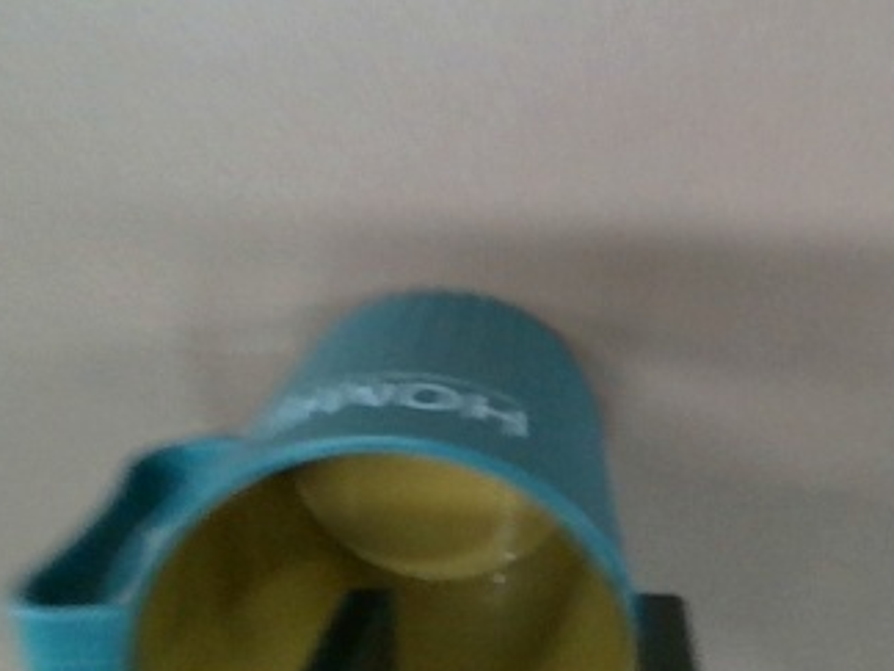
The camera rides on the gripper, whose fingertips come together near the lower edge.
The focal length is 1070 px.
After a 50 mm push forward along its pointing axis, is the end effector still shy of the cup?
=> Yes
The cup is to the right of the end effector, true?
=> No
